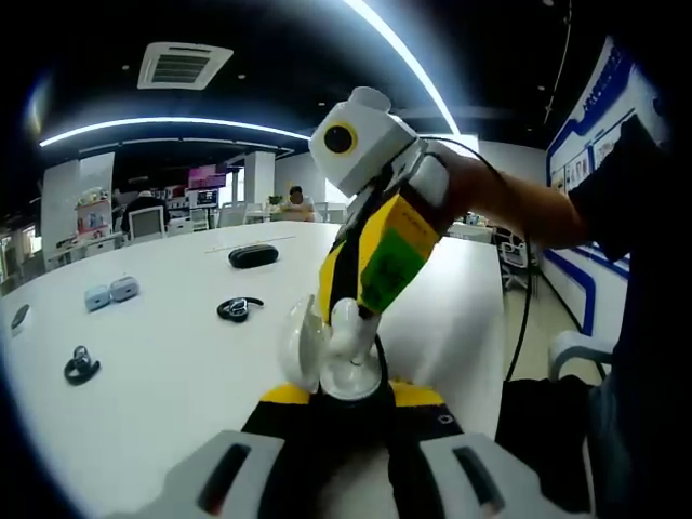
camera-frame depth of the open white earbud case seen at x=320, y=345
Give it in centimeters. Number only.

8.8

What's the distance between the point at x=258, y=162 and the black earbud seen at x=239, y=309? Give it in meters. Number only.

6.568

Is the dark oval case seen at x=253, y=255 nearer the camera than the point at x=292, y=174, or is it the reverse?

dark oval case seen at x=253, y=255

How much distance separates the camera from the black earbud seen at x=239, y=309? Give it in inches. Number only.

7.6

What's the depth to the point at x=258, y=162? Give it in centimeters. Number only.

544.3

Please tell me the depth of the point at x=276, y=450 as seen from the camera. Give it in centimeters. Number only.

5.2

